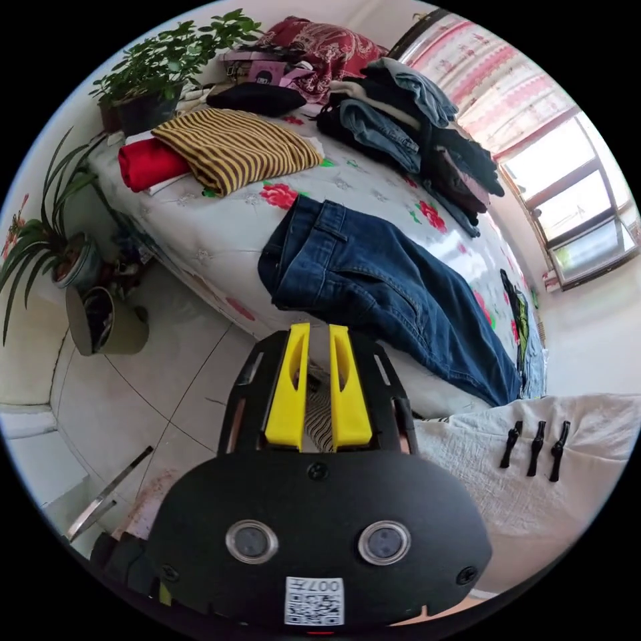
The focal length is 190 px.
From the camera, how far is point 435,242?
0.579 metres

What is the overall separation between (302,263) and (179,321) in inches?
48.83

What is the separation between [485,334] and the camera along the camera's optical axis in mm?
466

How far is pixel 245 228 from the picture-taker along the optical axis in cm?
31.4

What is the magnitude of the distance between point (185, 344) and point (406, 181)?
1.567 meters

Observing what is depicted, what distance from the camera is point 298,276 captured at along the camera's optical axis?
0.268 meters

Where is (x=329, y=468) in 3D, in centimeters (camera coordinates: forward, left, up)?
(4.8, -0.2, -4.4)

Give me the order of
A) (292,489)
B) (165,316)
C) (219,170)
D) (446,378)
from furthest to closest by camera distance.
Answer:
(165,316) → (446,378) → (219,170) → (292,489)

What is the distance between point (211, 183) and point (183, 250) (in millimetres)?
153

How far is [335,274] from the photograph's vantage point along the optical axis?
0.294 meters

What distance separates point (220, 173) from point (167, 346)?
3.925ft

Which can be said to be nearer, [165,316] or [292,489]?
[292,489]

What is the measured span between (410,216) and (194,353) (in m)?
1.383

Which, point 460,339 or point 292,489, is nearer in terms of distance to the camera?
point 292,489

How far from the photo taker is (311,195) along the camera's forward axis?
1.320 feet

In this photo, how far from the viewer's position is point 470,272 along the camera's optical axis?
64.6cm

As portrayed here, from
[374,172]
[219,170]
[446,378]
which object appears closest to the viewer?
[219,170]

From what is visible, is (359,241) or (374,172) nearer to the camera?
(359,241)

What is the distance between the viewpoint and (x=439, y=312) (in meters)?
0.391

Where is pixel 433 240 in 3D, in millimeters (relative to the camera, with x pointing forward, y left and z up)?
(572, -394, 305)

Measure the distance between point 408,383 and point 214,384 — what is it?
1.153m

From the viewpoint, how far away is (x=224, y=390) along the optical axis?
107.3 centimetres

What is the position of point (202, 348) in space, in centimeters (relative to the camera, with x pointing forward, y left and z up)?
(108.8, 80.5, -15.7)
